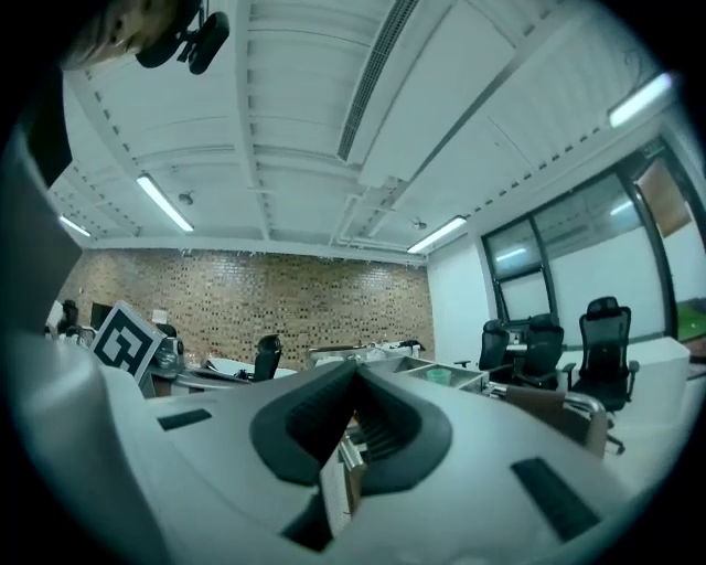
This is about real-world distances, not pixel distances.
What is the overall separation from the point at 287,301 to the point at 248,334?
0.85m

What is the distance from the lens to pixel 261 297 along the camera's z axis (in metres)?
2.57

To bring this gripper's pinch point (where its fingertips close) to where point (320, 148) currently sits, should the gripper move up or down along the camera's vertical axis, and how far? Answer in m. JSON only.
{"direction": "up", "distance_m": 1.364}

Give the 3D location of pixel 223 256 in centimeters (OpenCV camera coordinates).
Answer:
(-234.5, -40.7, 250.4)

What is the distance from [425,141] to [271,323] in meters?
3.02

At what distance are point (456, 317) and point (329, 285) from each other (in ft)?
7.98

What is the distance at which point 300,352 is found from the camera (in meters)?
2.52

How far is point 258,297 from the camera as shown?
2.55 m

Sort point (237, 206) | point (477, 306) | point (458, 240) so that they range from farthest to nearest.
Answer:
point (458, 240) → point (477, 306) → point (237, 206)

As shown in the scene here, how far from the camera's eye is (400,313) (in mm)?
3180

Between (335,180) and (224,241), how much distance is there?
226.2cm

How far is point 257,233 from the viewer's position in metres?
2.73

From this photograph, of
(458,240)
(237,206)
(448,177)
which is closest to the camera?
(448,177)

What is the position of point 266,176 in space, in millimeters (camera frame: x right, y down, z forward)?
(-1056, -1243, 1666)

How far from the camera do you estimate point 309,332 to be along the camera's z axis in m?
2.63

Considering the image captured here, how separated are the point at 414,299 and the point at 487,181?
2.46 metres

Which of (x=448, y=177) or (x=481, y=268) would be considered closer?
(x=448, y=177)

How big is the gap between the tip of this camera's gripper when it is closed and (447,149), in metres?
1.83

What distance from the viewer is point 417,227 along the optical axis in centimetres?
225.8

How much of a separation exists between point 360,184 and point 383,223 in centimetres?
71.5

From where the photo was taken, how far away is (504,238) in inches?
84.56

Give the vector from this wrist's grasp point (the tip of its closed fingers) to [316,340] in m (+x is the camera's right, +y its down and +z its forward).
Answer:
(-0.631, 0.970, 2.528)

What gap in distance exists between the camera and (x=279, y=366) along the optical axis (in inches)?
93.14

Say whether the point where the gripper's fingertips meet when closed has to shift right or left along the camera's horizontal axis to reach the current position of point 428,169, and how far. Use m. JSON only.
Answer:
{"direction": "right", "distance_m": 0.757}

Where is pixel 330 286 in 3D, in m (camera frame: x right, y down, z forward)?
(-0.426, 0.127, 2.929)

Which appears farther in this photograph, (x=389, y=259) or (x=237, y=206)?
(x=389, y=259)

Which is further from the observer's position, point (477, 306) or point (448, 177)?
point (477, 306)
